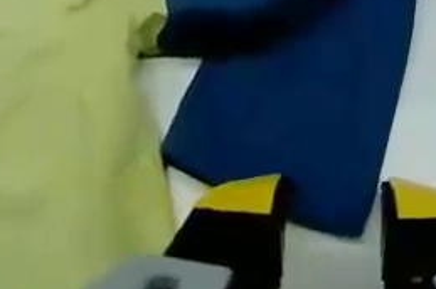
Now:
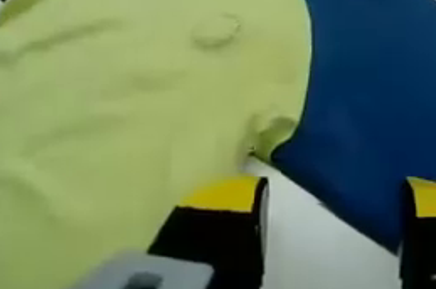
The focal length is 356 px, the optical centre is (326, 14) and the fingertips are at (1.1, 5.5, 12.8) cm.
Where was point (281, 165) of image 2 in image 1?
[166, 49]
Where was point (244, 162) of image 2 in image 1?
[137, 67]
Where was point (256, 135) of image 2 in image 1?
[136, 34]
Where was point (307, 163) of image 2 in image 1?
[185, 36]
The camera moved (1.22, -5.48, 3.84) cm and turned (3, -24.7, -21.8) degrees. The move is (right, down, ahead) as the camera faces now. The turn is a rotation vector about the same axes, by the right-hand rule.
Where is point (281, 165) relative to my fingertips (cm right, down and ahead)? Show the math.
Match in image 1: (166, 49)
Lens distortion: too large to triangulate
Depth by eye ≈ 14.4 cm
Right of the camera ≈ -1.9 cm
Down from the camera ≈ 6.6 cm
From the fingertips = (right, down, depth) - fingertips = (-1.9, 6.6, 14.4) - (1.1, 5.5, 12.8) = (-3.0, 1.1, 1.6) cm
Is that point where the fingertips would close? no
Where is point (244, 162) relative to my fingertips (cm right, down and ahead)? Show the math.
Match in image 1: (137, 67)
Lens distortion: too large to triangulate
Depth by eye ≈ 14.6 cm
Right of the camera ≈ -3.6 cm
Down from the camera ≈ 6.6 cm
From the fingertips = (right, down, depth) - fingertips = (-3.6, 6.6, 14.6) - (1.1, 5.5, 12.8) = (-4.7, 1.1, 1.8) cm
Is that point where the fingertips would close? no
